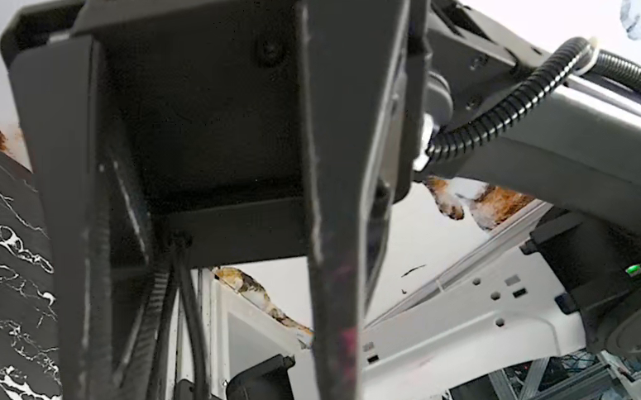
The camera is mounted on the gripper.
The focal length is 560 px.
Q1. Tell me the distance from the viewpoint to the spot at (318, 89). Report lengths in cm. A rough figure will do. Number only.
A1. 10

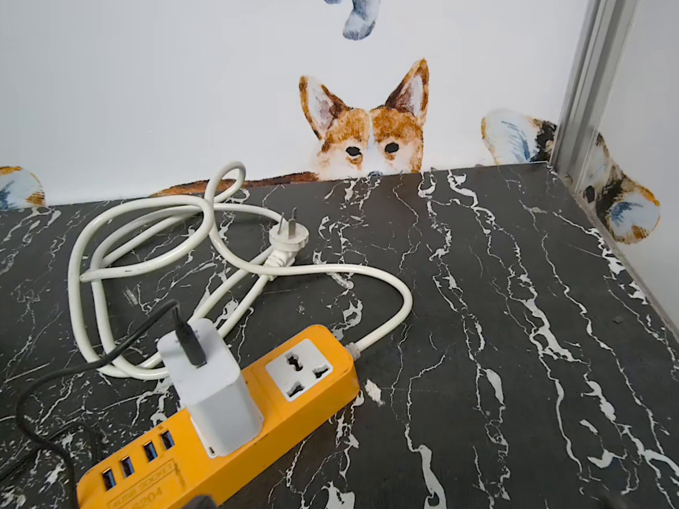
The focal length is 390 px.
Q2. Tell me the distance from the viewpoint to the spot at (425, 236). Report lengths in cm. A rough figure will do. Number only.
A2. 38

